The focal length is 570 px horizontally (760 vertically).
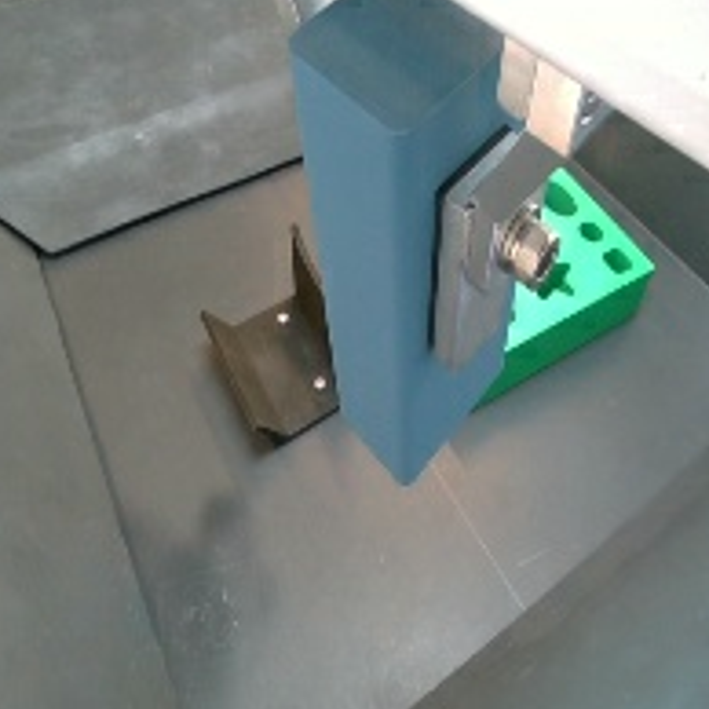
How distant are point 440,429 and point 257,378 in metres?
0.39

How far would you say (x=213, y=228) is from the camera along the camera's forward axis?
666 millimetres

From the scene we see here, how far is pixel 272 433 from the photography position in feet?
1.63

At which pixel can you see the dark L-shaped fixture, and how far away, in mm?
[261, 345], 567 mm

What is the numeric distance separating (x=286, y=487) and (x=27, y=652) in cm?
20.8

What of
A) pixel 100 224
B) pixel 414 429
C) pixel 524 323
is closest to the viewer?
pixel 414 429

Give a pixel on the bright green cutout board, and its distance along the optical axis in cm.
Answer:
(575,286), 55.8 cm

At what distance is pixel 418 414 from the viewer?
0.497 feet

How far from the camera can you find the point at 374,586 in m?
0.45

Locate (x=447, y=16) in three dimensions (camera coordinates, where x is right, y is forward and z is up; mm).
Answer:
(18, 111, 49)

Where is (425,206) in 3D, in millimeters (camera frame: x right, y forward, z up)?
(14, 113, 22)

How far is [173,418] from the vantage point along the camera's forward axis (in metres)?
0.53

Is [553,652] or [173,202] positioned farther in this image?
[173,202]

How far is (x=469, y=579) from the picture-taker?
451mm

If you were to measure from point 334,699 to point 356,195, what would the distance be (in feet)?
1.16

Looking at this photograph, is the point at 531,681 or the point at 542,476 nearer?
the point at 531,681

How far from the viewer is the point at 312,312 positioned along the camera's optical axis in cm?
56.9

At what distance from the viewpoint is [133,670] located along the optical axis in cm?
38.4

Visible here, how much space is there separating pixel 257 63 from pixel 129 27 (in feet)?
0.48
